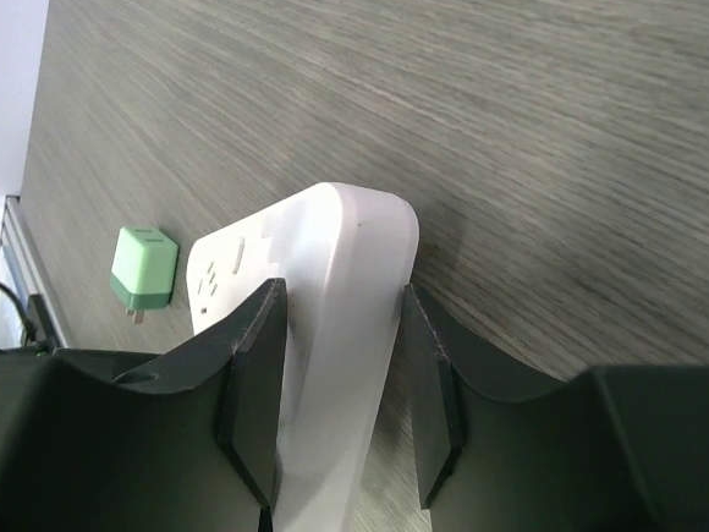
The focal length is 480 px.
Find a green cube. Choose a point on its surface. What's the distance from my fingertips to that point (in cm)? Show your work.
Where the fingertips would meet: at (347, 295), depth: about 14.9 cm
Green cube: at (147, 253), depth: about 29.2 cm
Ahead = object depth - fingertip depth = 29.2 - 14.9 = 14.3 cm
Right of the fingertips: about -12.5 cm
Down from the fingertips: about -0.8 cm
Total distance = sqrt(ahead^2 + right^2 + down^2) = sqrt(14.3^2 + (-12.5)^2 + (-0.8)^2) = 19.0 cm
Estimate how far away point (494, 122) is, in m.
0.156
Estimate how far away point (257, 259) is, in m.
0.168
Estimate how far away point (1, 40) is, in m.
0.557
